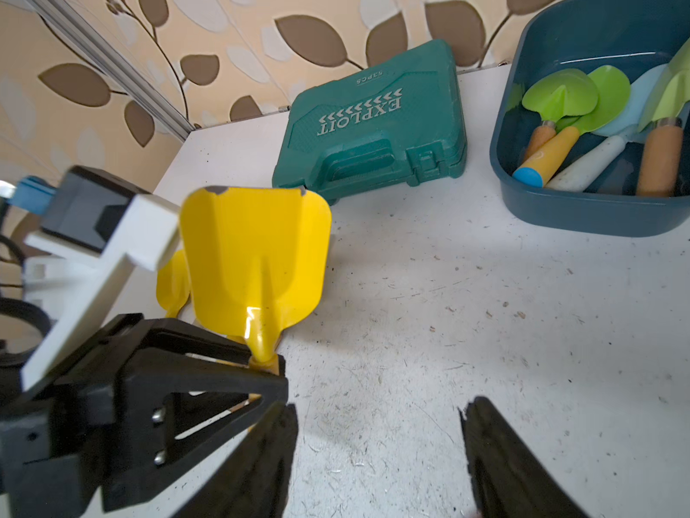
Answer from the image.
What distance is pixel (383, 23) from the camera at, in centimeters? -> 40.2 cm
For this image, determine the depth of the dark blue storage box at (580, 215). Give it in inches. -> 8.4 in
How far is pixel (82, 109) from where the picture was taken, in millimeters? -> 600 mm
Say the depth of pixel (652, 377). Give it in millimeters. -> 183 mm
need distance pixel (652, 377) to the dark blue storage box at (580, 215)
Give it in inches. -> 4.6 in
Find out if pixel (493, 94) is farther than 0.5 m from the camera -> no
